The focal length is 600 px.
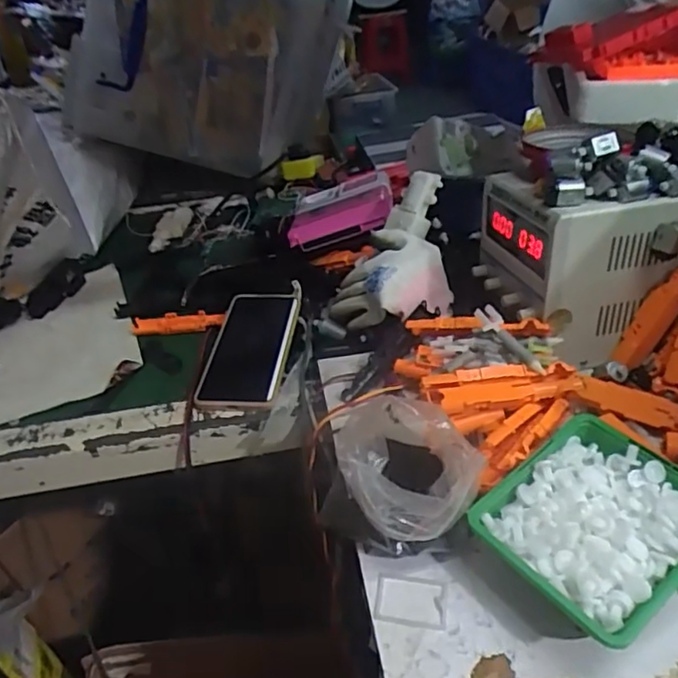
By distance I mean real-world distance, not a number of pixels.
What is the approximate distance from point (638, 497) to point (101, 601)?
88.8cm

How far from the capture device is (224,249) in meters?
0.801

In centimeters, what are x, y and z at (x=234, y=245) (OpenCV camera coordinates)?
(-14.0, -12.5, 79.6)

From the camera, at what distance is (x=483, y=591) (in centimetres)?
38.8

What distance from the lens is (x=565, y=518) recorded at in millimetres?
364

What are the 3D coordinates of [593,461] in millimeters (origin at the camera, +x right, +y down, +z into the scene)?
(171, 83, 400)

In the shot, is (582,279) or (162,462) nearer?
(582,279)

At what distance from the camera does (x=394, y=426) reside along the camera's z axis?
40.9 cm

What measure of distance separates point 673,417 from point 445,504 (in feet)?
0.722

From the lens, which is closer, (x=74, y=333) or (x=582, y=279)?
(x=582, y=279)

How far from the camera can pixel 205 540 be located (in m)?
0.957

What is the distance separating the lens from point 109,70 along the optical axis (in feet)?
2.590

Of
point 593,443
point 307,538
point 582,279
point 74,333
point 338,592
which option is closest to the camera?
point 593,443

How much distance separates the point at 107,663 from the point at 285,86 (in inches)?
31.49

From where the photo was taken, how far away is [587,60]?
598 millimetres

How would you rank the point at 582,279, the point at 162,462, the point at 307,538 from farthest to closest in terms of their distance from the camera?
the point at 307,538 > the point at 162,462 > the point at 582,279

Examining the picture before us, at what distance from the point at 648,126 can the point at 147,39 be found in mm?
640

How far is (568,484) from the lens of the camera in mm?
382

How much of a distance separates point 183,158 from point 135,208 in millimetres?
113

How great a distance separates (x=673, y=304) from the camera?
477 millimetres

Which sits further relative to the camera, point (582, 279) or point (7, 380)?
point (7, 380)

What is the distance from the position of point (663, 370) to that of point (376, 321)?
9.91 inches

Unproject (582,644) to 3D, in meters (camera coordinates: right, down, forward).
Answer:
(0.146, 0.183, 0.357)
